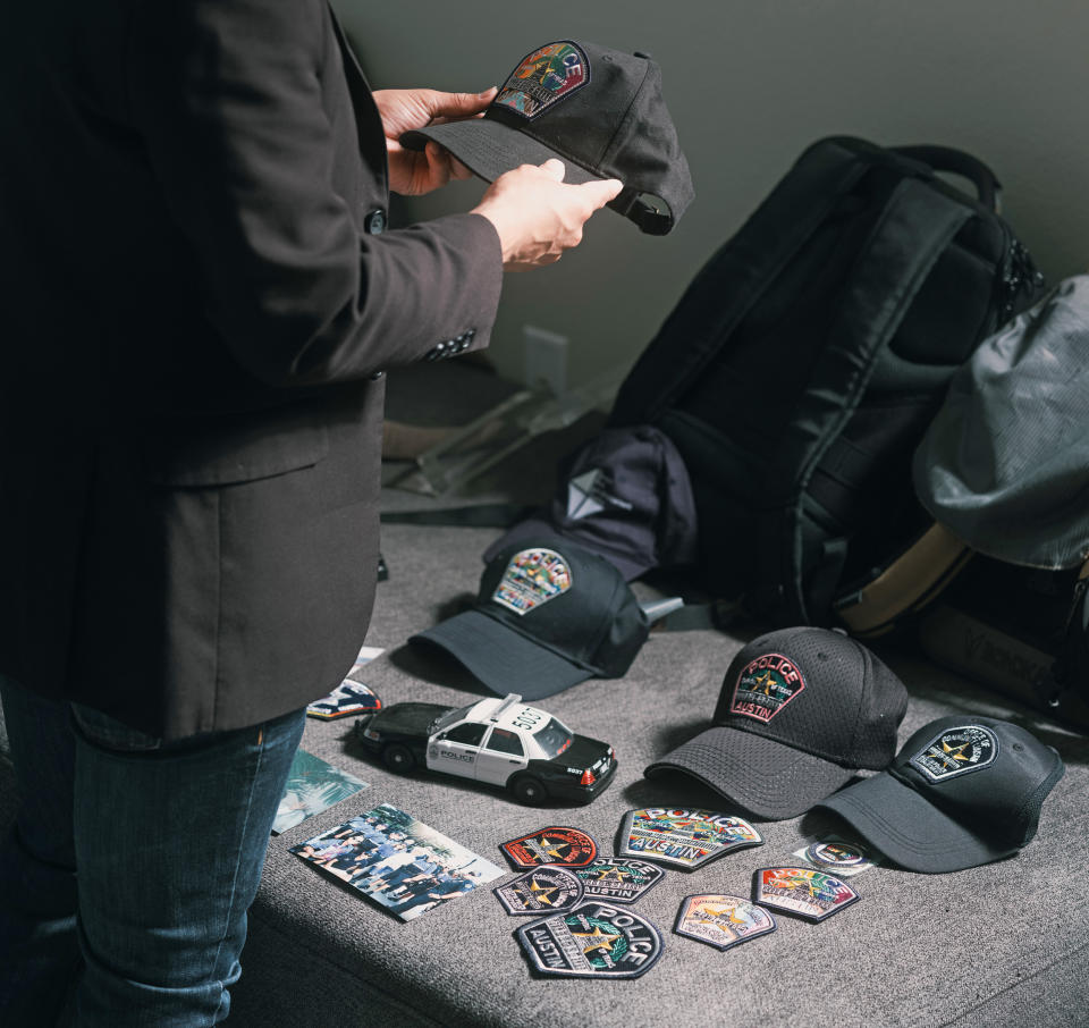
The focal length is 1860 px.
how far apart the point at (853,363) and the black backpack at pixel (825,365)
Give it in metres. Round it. 0.03
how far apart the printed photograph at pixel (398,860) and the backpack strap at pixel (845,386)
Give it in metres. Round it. 0.65
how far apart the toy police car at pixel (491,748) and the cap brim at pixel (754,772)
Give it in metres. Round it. 0.21
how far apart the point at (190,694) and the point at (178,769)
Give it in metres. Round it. 0.05
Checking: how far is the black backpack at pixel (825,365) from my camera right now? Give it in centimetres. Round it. 174
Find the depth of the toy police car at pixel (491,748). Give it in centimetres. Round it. 145
